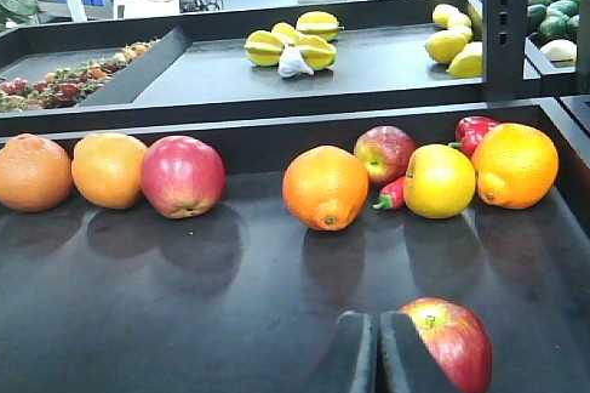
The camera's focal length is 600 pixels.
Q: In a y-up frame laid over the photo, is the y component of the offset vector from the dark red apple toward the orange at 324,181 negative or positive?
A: Positive.
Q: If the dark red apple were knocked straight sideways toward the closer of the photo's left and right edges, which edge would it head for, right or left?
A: Right.
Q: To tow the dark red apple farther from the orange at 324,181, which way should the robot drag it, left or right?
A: Right.
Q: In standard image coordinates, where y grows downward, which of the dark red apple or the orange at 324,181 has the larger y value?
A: The dark red apple.
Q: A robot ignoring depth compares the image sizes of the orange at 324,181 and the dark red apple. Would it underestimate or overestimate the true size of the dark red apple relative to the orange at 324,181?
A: Overestimate.
